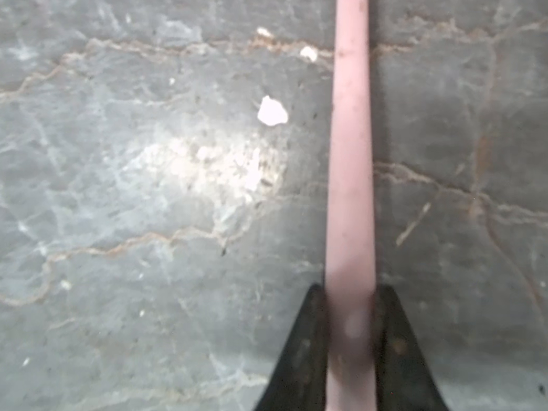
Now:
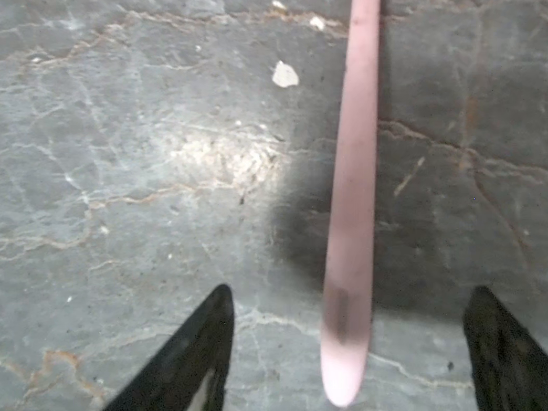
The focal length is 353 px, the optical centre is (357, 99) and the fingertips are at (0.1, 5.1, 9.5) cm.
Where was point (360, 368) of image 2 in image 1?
out of view
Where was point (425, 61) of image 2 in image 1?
[432, 96]
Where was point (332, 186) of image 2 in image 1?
[325, 237]
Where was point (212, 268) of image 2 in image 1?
[190, 326]
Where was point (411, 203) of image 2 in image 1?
[415, 254]
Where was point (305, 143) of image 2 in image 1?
[295, 187]
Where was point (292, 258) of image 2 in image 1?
[281, 315]
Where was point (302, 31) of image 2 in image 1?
[292, 62]
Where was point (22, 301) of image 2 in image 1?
out of view
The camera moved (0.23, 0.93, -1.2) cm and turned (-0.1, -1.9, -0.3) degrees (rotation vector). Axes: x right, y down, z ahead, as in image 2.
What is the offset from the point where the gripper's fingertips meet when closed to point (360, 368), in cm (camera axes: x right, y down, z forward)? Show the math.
In image 1: out of view, so can't triangulate
Estimated depth ~ 11.1 cm
Right of the camera ~ 0.1 cm
Down from the camera ~ 7.9 cm
Offset = (right, down, depth) - fingertips = (0.1, 7.9, 11.1) - (0.1, 5.1, 9.5) = (0.0, 2.8, 1.6) cm
Between the fingers? no
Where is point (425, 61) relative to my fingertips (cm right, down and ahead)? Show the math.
In image 1: (432, 96)
Lens distortion: small
With the camera's turn undone = (432, 96) rotated by (0.1, 1.9, 0.3) degrees = (444, 96)
Parallax in y = 96 - 61 = 35 px
Pixels from centre = 96 - 99 = -3 px
Depth = (focal length * move down - pixels from centre * move ahead) / parallax = (353 * 0.93 - (-3) * (-1.2)) / 35 = (328.29 - 3.6) / 35 = 324.69 / 35 = 9.3 cm
Right of the camera = (x - centre x) * depth / focal length = (425 - 357) * 9.3 / 353 = 1.8 cm
Down from the camera = (y - centre y) * depth / focal length = (61 - 99) * 9.3 / 353 = -1.0 cm
Offset = (right, down, depth) - fingertips = (1.8, -1.0, 9.3) - (0.1, 5.1, 9.5) = (1.7, -6.1, -0.2) cm
Between the fingers? no
